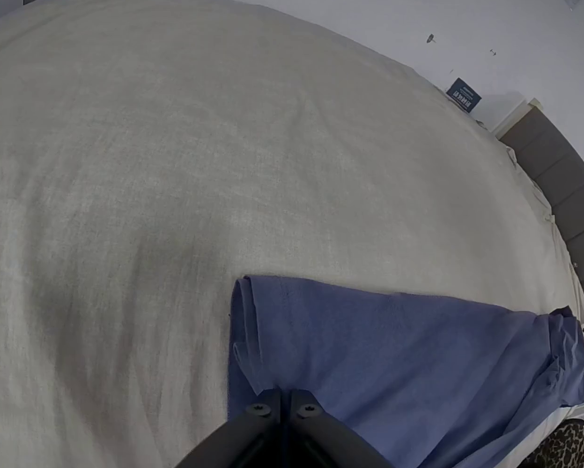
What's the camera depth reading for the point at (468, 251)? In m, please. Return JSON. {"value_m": 0.277}
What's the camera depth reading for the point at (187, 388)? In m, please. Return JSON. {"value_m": 0.103}
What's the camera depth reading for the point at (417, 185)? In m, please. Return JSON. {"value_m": 0.292}
